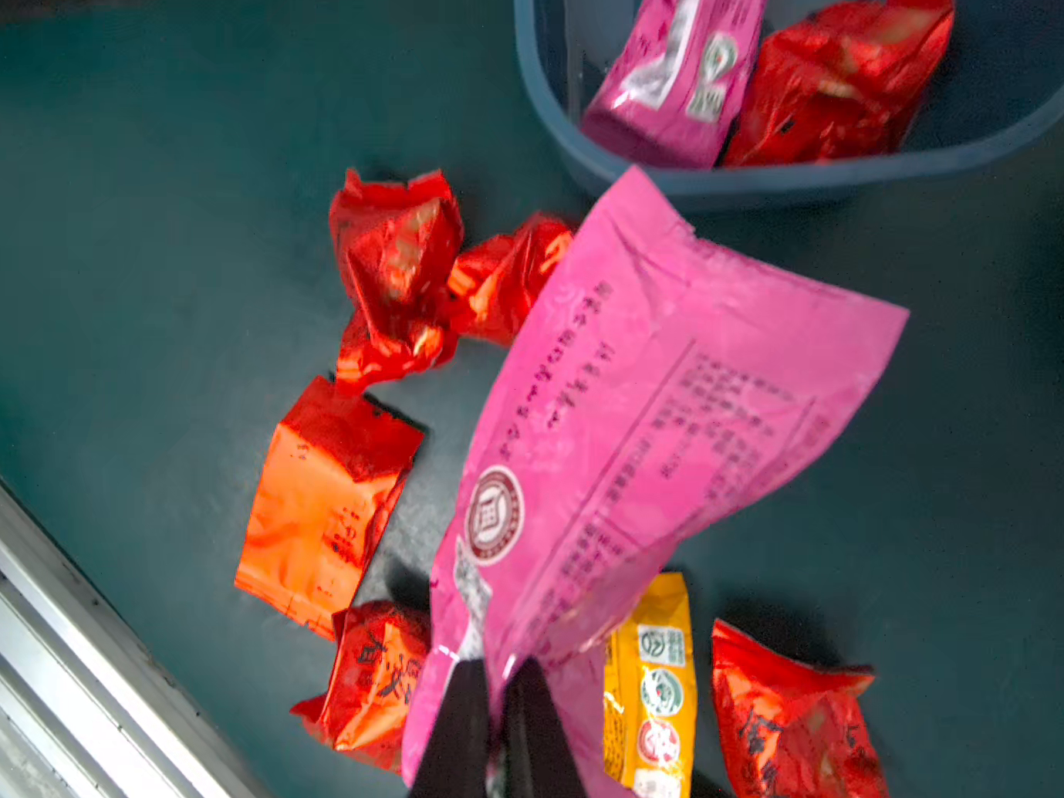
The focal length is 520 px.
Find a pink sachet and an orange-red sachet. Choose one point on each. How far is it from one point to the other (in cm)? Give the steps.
Pink sachet: at (666, 106), depth ≈ 18.1 cm
Orange-red sachet: at (342, 449), depth ≈ 21.5 cm
Offset in the image plane ≈ 16.6 cm
Depth offset = 21.5 - 18.1 = 3.4 cm
Straight-line distance = √(offset in the image plane² + depth offset²) = √(16.6² + 3.4²) = 16.9 cm
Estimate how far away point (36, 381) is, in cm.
25.5
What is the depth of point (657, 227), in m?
0.08
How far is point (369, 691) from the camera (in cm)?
20.6
